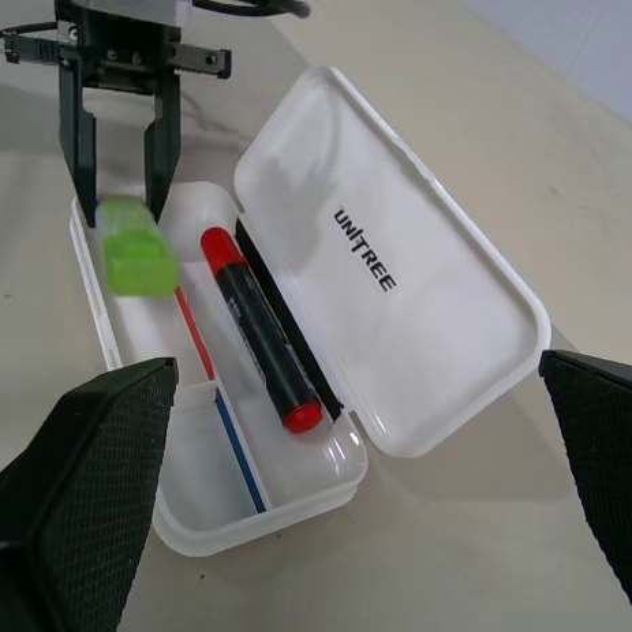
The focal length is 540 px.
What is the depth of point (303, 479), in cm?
22.2
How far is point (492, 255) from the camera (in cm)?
20.4
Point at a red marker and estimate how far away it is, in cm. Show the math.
Pixel: (294, 399)
Edge pixels: (243, 337), (276, 321)
Size in pixels = sqrt((276 - 243)**2 + (337 - 321)**2) = 37 px
Physical size ~ 1.7 cm
Distance = focal length * physical size / size in pixels = 540 * 1.7 / 37 = 24.8 cm
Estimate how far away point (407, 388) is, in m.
0.230
